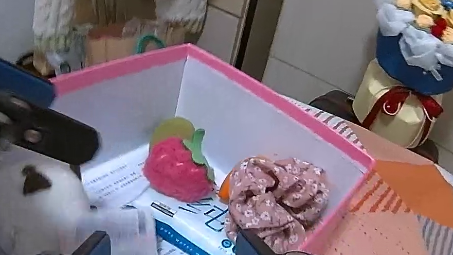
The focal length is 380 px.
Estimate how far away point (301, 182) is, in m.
0.28
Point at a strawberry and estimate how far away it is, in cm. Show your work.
Pixel: (177, 169)
Edges: (170, 137), (184, 200)
Size in pixels = √((184 − 170)² + (200 − 137)²) = 65 px
Physical size ≈ 5.5 cm
Depth = focal length × physical size ÷ size in pixels = 380 × 5.5 ÷ 65 = 32.2 cm
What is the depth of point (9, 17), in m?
1.45
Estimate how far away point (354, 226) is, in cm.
33.1
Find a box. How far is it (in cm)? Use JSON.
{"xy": [125, 97], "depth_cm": 33.9}
